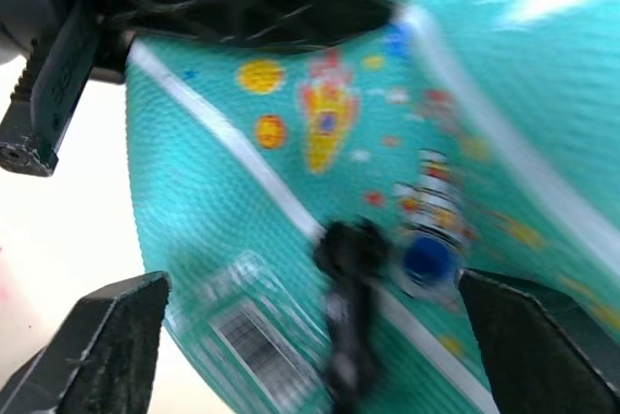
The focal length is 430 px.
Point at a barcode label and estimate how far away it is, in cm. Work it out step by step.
Pixel: (283, 374)
Edges: (233, 312), (302, 398)
Span in the image = √((302 - 233)² + (398 - 312)²) = 110 px
Physical span ≈ 3.2 cm
Distance from the camera = focal length · physical span / span in the image = 430 · 3.2 / 110 = 12.5 cm
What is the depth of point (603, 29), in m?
0.07
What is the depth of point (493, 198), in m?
0.09
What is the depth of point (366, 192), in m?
0.11
